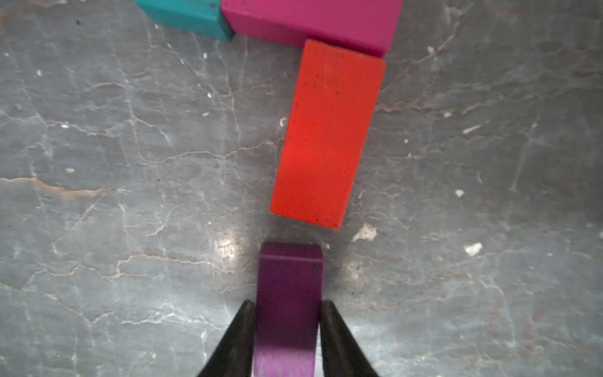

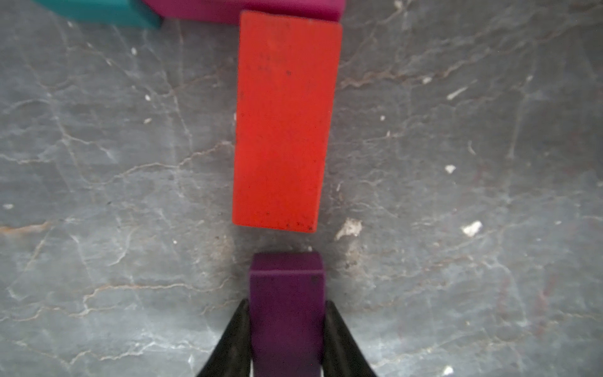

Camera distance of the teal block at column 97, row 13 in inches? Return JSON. {"result_in": 2.6}
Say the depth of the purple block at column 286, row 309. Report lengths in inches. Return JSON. {"result_in": 3.1}
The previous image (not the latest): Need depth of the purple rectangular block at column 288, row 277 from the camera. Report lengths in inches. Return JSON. {"result_in": 3.4}
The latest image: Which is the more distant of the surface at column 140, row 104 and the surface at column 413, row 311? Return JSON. {"result": "surface at column 413, row 311"}
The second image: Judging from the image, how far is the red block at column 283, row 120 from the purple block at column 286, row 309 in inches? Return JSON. {"result_in": 2.4}
